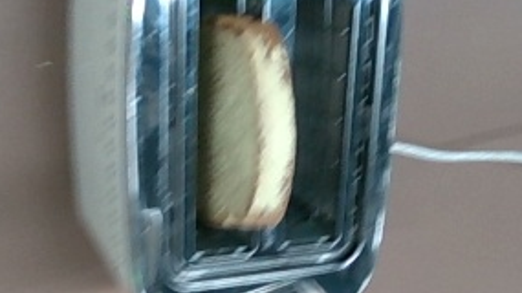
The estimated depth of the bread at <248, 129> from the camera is 0.34 metres.
